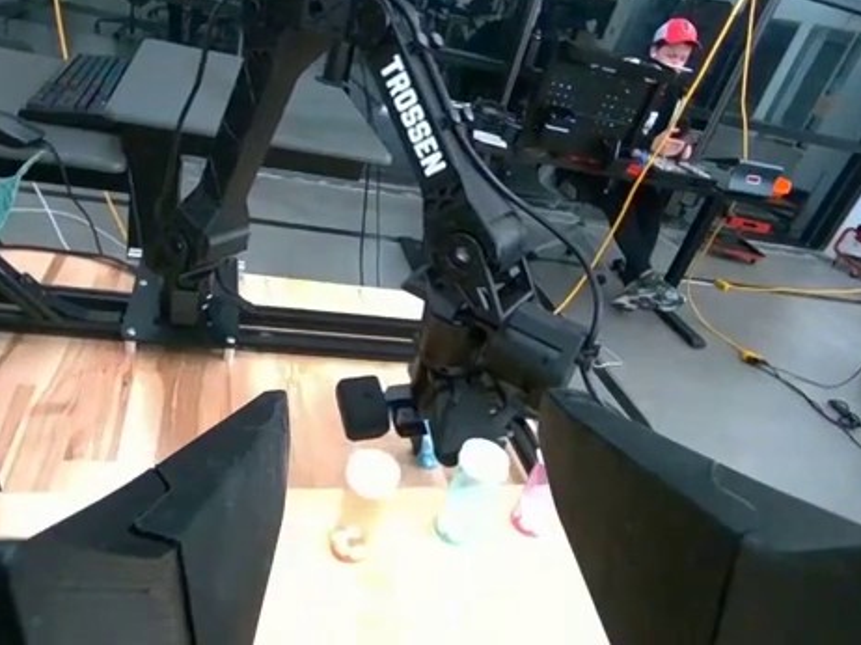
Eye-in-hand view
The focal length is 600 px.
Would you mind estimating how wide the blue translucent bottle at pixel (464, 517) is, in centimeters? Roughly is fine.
Something like 3 centimeters.
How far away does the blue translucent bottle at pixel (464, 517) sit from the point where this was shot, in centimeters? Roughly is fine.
Around 34 centimeters.
